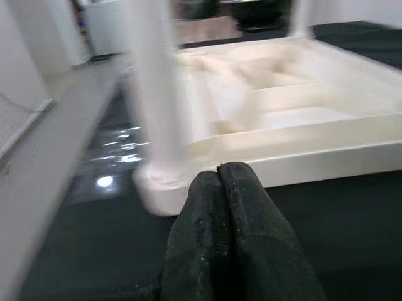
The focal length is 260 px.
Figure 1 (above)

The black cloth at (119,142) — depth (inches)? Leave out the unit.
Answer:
13.1
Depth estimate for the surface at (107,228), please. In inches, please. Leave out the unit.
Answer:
8.5
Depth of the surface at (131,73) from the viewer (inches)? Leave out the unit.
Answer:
6.5
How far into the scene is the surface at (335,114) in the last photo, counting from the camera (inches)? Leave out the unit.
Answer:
13.4
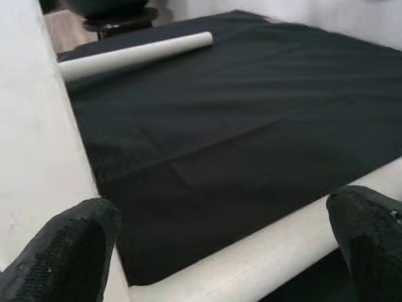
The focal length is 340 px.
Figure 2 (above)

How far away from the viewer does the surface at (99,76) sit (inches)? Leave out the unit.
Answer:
23.8
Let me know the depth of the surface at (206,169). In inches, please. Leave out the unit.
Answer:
13.2
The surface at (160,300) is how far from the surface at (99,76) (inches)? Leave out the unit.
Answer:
19.4
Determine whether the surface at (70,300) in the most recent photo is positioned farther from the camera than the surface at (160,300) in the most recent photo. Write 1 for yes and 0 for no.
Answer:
0
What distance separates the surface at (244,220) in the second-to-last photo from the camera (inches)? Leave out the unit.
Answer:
2.6
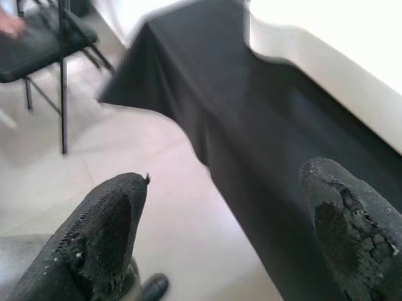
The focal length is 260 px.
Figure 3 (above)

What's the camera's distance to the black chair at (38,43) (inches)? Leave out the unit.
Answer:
36.0
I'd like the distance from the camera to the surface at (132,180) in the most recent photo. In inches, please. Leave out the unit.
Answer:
3.5
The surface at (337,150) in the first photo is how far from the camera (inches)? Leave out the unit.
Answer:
8.4
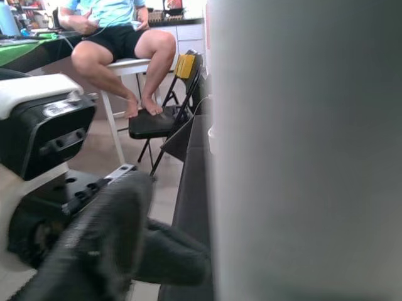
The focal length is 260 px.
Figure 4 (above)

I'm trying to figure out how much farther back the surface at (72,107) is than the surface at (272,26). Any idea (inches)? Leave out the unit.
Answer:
2.9
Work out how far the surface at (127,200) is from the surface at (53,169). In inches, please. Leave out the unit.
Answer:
3.3
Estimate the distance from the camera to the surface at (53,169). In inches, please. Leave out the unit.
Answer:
5.4
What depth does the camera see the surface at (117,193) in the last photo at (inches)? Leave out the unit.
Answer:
3.1
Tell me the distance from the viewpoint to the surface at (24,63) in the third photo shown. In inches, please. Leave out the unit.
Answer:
34.4
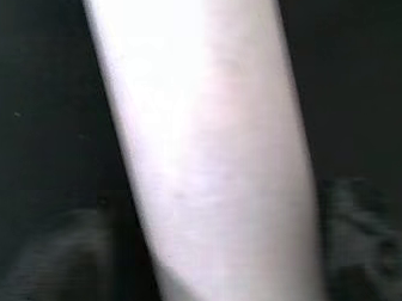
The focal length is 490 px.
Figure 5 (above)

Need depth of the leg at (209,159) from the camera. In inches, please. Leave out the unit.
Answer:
3.2
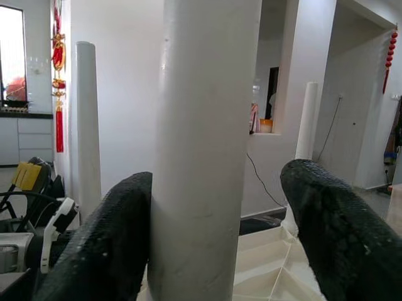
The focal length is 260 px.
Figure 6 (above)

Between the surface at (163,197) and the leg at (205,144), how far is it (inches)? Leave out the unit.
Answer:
0.8
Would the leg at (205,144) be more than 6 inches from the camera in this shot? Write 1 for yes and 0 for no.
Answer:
0
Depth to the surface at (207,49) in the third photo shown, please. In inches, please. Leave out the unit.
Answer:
11.8
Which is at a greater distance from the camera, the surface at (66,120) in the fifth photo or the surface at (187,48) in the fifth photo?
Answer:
surface at (66,120) in the fifth photo
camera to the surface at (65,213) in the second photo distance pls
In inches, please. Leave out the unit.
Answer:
3.4
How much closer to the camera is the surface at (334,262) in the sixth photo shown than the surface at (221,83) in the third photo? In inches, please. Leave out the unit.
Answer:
7.7
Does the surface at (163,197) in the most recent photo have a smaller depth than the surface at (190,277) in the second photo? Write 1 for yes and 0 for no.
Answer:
1
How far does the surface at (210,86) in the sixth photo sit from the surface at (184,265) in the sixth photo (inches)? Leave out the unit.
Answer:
2.0
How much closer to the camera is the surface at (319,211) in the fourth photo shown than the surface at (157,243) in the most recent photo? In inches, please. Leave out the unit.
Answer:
0.8
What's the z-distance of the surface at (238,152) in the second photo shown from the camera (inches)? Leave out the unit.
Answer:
14.1
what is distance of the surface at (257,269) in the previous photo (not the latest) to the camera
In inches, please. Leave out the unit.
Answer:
3.3
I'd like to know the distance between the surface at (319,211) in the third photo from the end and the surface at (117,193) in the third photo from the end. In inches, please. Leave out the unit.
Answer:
2.2
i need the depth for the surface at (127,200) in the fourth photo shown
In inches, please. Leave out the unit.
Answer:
3.1
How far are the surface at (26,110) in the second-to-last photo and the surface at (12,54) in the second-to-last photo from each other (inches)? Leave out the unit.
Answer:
0.5
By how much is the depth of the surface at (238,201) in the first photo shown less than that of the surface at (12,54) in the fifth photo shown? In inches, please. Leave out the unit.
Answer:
1.3
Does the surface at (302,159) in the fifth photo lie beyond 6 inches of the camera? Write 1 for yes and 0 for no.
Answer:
0
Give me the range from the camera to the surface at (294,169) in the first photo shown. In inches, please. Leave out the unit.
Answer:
8.6
